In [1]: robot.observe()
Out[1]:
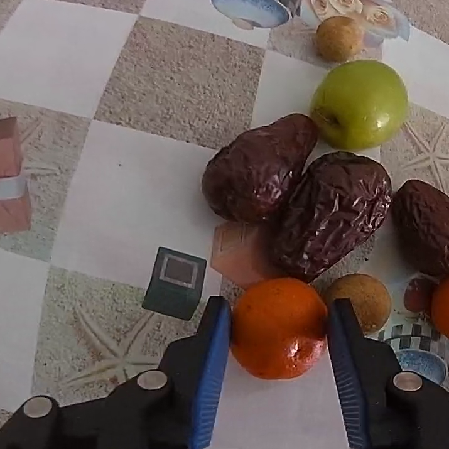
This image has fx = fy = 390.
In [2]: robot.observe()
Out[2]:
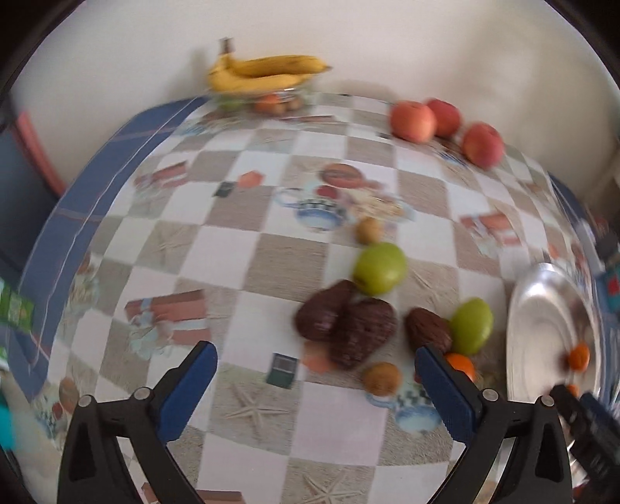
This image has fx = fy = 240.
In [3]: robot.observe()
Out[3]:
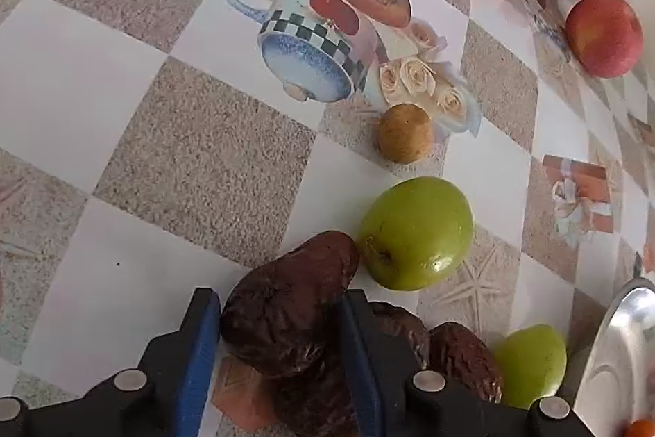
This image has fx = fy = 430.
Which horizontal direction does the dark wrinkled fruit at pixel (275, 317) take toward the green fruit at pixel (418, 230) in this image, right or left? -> right
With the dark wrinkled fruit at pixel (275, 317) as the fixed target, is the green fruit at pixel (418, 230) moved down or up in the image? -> down
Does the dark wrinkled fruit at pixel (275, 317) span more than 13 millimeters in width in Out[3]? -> Yes
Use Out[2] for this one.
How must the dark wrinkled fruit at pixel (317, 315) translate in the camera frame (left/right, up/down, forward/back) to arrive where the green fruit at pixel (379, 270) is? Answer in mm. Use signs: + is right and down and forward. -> (45, -30, 12)
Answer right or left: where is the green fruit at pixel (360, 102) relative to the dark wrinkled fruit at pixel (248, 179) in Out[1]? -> right
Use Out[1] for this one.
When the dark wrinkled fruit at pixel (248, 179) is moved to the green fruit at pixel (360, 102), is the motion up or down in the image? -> up
